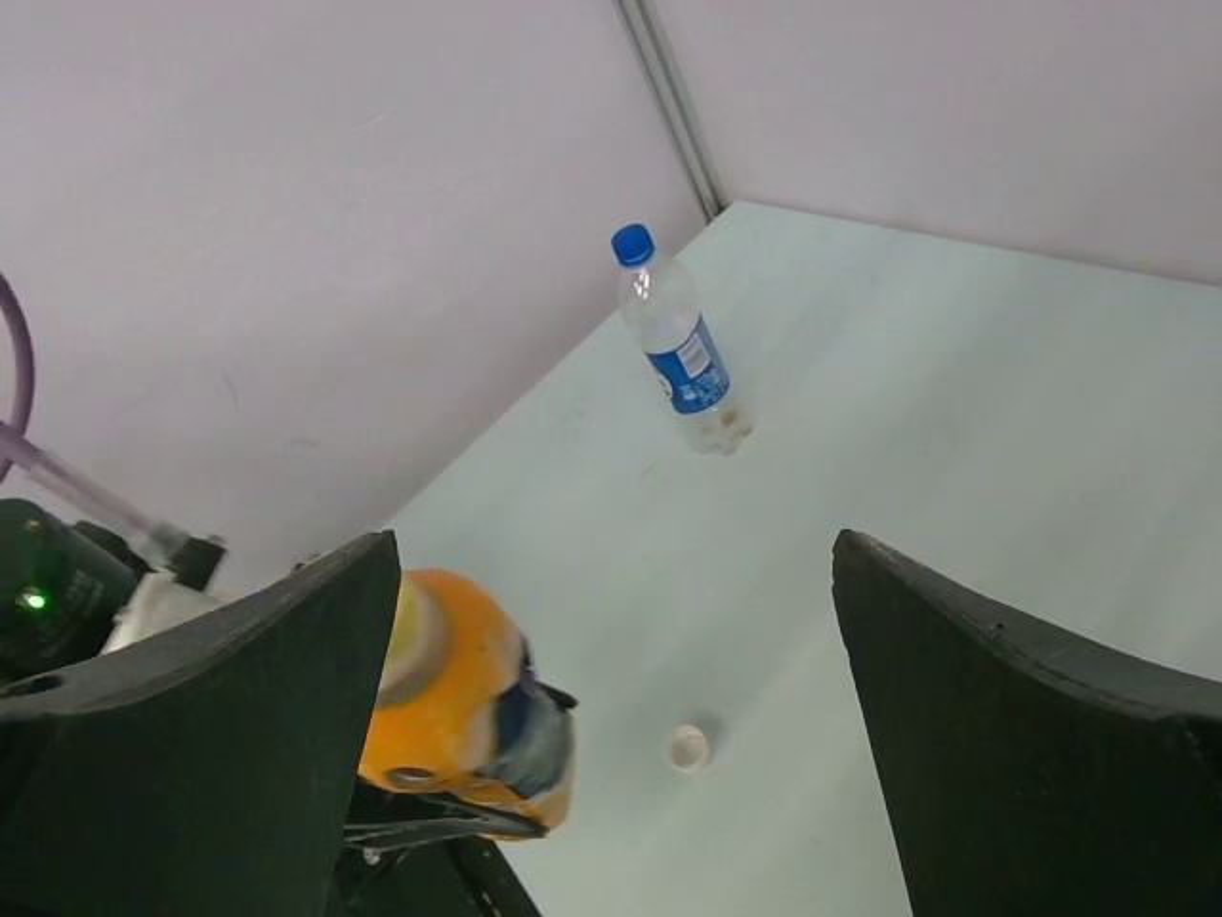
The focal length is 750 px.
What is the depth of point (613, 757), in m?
0.56
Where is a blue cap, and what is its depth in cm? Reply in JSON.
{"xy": [634, 243], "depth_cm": 56.5}
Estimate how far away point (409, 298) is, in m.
0.85
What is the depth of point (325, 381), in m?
0.83
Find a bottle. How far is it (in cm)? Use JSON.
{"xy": [659, 306], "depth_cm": 59.5}
